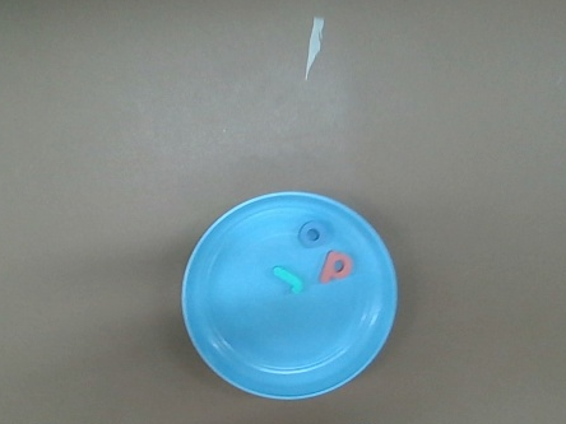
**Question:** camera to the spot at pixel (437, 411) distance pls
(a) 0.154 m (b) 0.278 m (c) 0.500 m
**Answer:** (c) 0.500 m

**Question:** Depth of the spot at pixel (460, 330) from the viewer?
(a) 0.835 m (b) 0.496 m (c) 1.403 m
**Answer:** (b) 0.496 m

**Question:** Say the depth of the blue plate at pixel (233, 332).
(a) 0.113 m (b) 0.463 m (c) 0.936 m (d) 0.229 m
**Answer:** (b) 0.463 m

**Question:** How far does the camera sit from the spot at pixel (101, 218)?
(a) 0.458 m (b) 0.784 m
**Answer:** (a) 0.458 m

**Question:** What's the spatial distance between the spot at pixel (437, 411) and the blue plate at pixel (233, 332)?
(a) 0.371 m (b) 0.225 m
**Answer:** (b) 0.225 m

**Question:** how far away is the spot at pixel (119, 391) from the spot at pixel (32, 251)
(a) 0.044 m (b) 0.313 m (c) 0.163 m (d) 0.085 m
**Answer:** (c) 0.163 m

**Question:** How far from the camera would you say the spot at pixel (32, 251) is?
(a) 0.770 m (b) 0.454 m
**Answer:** (b) 0.454 m

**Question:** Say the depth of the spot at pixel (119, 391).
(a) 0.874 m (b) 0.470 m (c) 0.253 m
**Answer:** (b) 0.470 m

